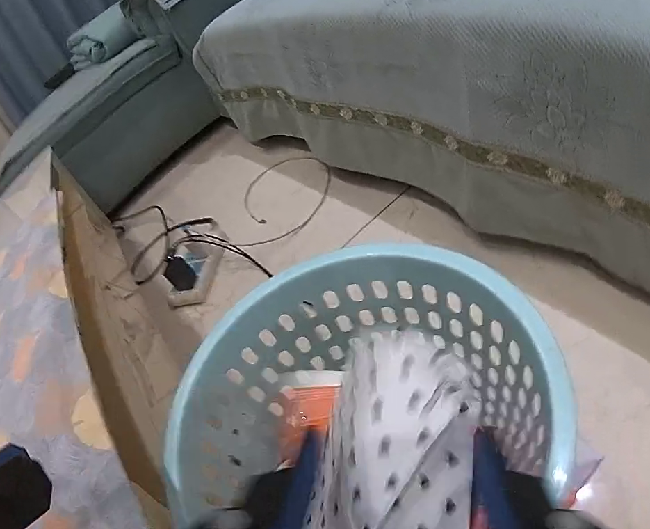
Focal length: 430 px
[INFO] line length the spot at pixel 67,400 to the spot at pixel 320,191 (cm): 77.1
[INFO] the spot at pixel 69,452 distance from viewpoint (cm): 21.7
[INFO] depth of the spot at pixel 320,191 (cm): 96.1
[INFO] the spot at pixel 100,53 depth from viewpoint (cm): 124.1
